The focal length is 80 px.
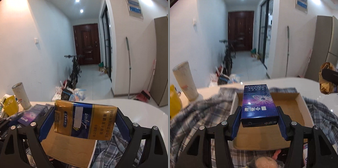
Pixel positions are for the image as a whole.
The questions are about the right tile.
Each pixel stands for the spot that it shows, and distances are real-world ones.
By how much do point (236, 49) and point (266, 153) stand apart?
4119 millimetres

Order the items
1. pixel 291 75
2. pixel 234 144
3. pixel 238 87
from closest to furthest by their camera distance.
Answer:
pixel 234 144 → pixel 238 87 → pixel 291 75

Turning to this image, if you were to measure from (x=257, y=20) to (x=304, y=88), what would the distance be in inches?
129.72

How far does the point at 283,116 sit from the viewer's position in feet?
0.277

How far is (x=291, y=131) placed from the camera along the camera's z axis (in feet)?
0.201

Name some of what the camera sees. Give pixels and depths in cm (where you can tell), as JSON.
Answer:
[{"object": "plaid cloth", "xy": [194, 124]}, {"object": "tall white tumbler", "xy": [185, 80]}, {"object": "open shallow cardboard box", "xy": [292, 113], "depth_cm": 24.4}]

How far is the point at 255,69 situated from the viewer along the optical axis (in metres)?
2.243

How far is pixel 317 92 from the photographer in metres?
0.354

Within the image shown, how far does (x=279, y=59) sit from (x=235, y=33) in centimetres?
298.5

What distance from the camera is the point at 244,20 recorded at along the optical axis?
9.371 ft

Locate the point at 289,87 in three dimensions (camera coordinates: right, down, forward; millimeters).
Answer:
(185, 17, 387)

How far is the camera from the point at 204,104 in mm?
227

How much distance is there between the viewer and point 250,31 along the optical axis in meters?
3.243

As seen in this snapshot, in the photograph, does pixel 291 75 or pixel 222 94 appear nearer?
pixel 222 94

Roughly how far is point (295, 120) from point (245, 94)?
0.665 ft

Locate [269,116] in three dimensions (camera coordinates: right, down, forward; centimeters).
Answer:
(1.9, 4.0, 9.2)

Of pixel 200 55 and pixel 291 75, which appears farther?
pixel 291 75

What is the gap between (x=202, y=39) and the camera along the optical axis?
99.8cm
